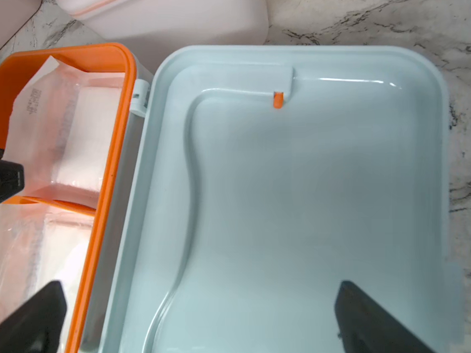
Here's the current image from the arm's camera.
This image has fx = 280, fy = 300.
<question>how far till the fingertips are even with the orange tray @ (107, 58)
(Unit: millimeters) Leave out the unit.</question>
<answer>146</answer>
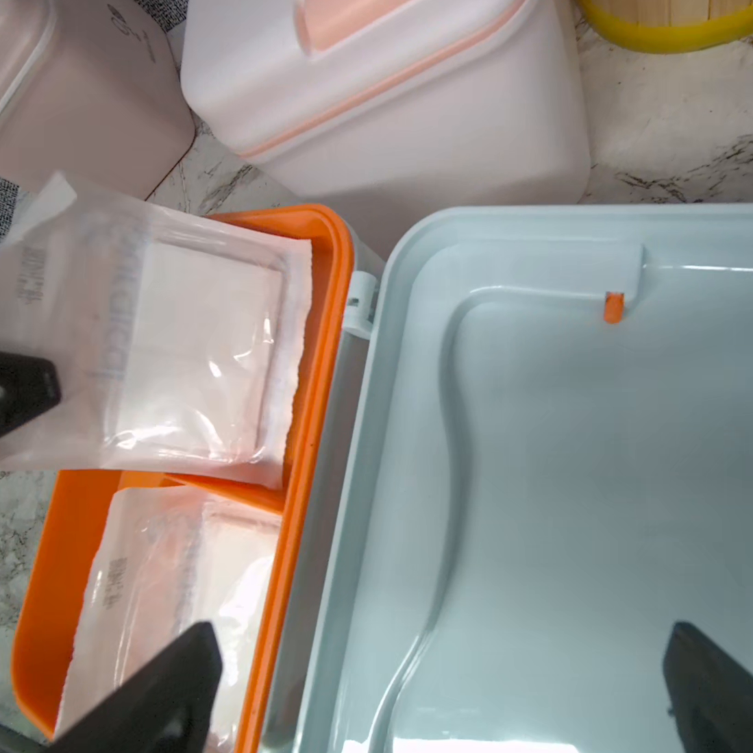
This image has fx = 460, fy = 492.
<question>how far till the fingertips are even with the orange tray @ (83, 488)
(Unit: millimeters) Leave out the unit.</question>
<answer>127</answer>
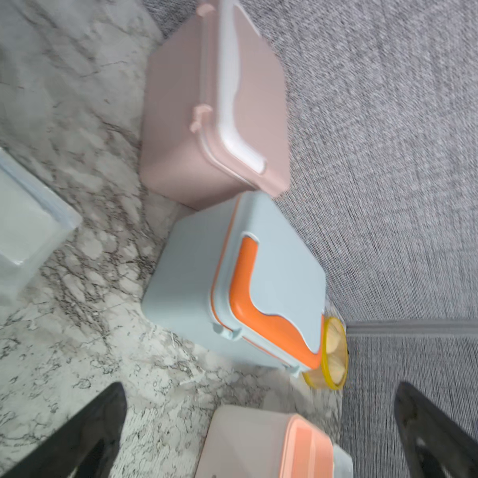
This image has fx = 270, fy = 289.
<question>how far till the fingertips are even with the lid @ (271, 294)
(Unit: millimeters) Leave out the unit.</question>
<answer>173</answer>
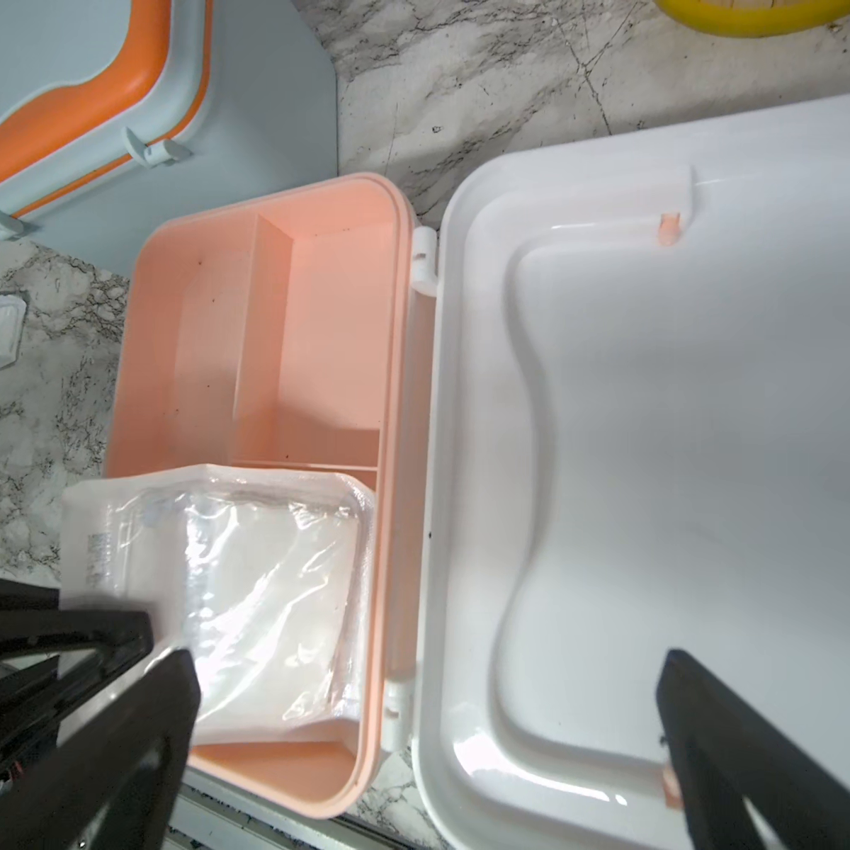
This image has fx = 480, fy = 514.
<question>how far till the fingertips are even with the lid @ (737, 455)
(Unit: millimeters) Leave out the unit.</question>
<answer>74</answer>
